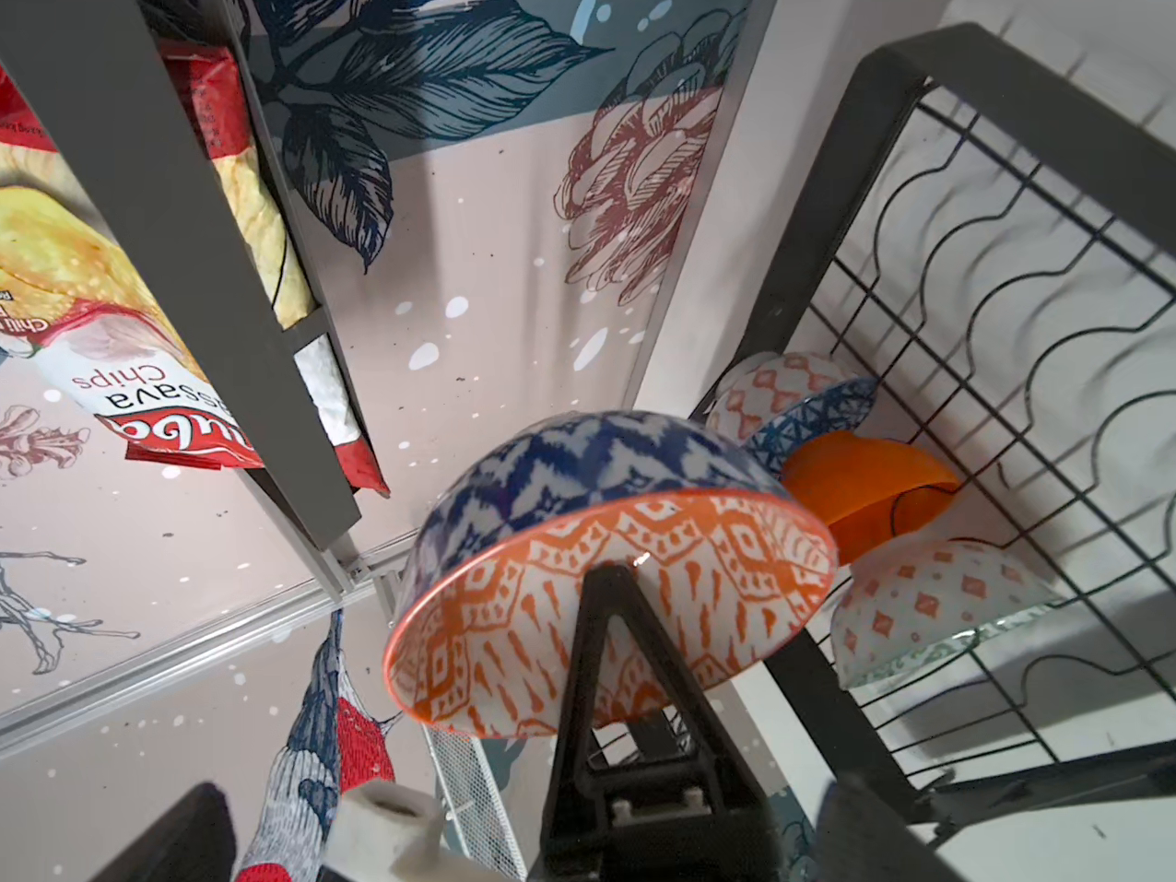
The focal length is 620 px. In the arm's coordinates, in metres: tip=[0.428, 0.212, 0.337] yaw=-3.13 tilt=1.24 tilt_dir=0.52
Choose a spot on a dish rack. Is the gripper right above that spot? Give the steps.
Dish rack: pixel (1146, 360)
Where the gripper would land: right of the image
Gap right in the image ≈ -0.061 m
Gap up in the image ≈ -0.087 m
Image right, in the arm's axes = (cos(yaw), sin(yaw)) = (cos(-3.13), sin(-3.13)) = (-1.000, -0.012)
Image up, in the arm's axes = (-sin(yaw), cos(yaw)) = (0.012, -1.000)
Move = gap right · image right + gap up · image up = -0.061 · (-1.000, -0.012) + (-0.087) · (0.012, -1.000) = (0.060, 0.088) m
Goal = tip + move = (0.428, 0.212) + (0.060, 0.088) = (0.488, 0.300) m
Distance to move = √(0.060² + 0.088²) = 0.107 m
Lined up (within 0.02 m)? 0.107 ≥ 0.02, so no
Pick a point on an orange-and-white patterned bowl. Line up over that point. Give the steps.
Orange-and-white patterned bowl: pixel (605, 487)
Where the gripper would land: right of the image
Gap right in the image ≈ -0.042 m
Gap up in the image ≈ 0.004 m
Image right, in the arm's axes = (cos(yaw), sin(yaw)) = (cos(-3.13), sin(-3.13)) = (-1.000, -0.012)
Image up, in the arm's axes = (-sin(yaw), cos(yaw)) = (0.012, -1.000)
Move = gap right · image right + gap up · image up = -0.042 · (-1.000, -0.012) + 0.004 · (0.012, -1.000) = (0.042, -0.003) m
Goal = tip + move = (0.428, 0.212) + (0.042, -0.003) = (0.470, 0.209) m
Distance to move = √(0.042² + (-0.003)²) = 0.042 m
Lined up to begin with (within 0.02 m)? 0.042 ≥ 0.02, so no
